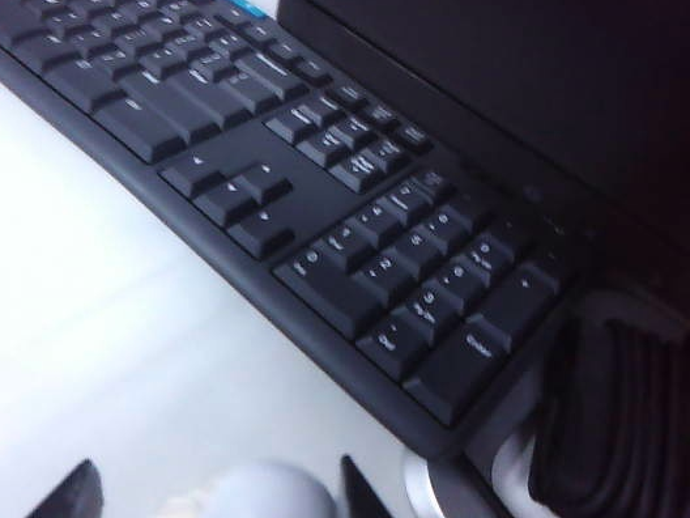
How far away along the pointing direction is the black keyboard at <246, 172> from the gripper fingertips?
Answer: Approximately 15.3 centimetres.
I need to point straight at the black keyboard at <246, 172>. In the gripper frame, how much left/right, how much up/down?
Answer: 0.8 centimetres to the left, then 2.1 centimetres down.
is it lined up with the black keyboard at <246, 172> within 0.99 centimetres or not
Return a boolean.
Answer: false
